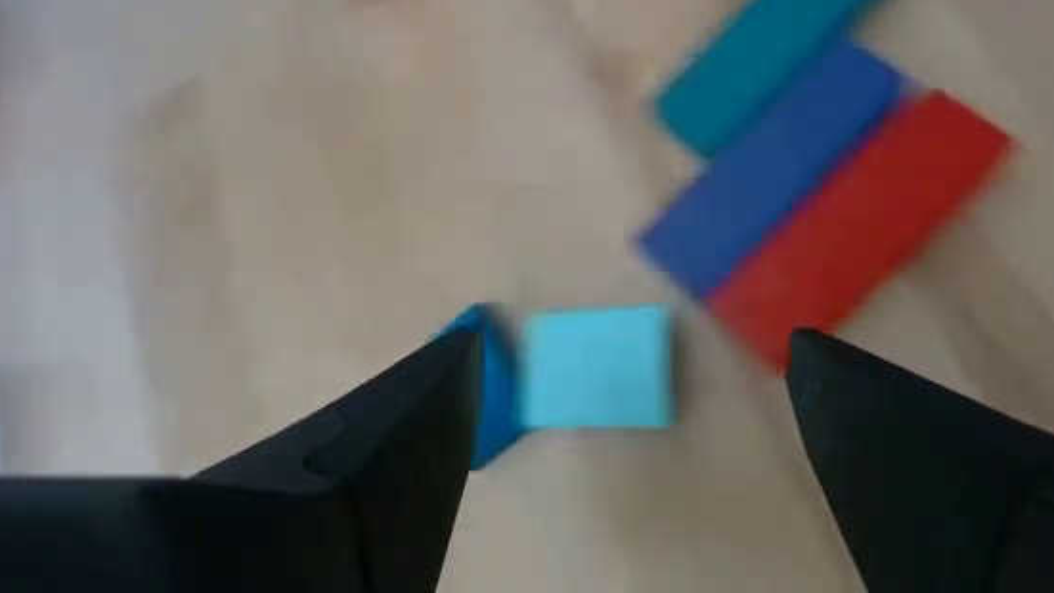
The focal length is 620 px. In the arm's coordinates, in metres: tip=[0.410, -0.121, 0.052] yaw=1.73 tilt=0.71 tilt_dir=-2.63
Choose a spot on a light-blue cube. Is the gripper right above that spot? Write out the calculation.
Light-blue cube: at (595, 364)
Spot straight below the gripper: (671, 385)
Offset right in the image ≈ -0.018 m
Offset up in the image ≈ 0.005 m
Image right, in the arm's axes = (cos(yaw), sin(yaw)) = (cos(1.73), sin(1.73)) = (-0.159, 0.987)
Image up, in the arm's axes = (-sin(yaw), cos(yaw)) = (-0.987, -0.159)
Move = offset right × image right + offset up × image up = -0.018 × (-0.159, 0.987) + 0.005 × (-0.987, -0.159) = (-0.002, -0.019) m
New position = tip + move = (0.410, -0.121) + (-0.002, -0.019) = (0.408, -0.140) m
Length of the move = √((-0.002)² + (-0.019)²) = 0.019 m
Lined up (within 0.02 m)? 0.019 < 0.02, so yes
